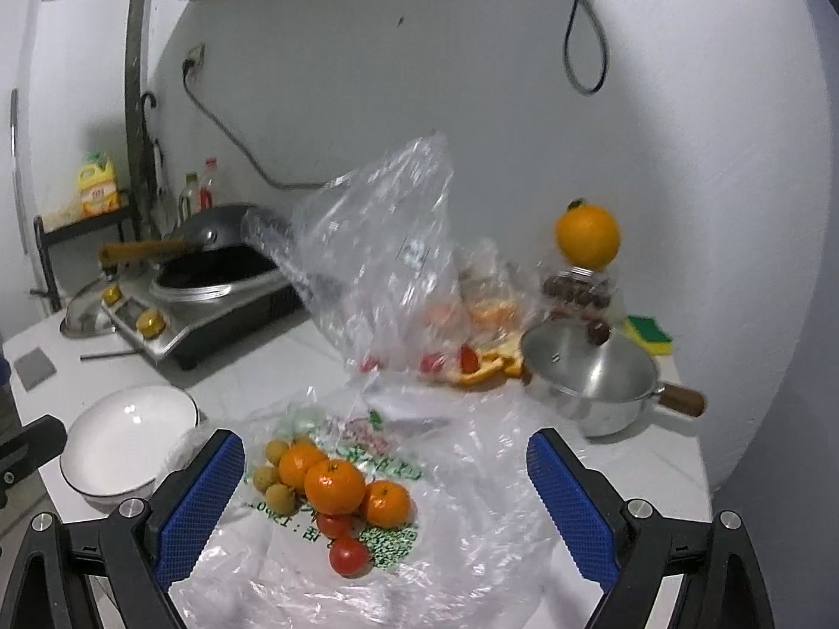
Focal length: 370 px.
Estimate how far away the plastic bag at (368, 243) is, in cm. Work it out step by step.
Physical size ≈ 22.4 cm
Endpoints: (340, 178), (419, 360)
Size in pixels = √((419 - 340)² + (360 - 178)²) = 198 px
Distance from the camera = focal length × physical size / size in pixels = 370 × 22.4 / 198 = 41.9 cm
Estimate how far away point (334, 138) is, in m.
0.687
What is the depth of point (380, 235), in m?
0.410
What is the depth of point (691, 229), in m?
0.432
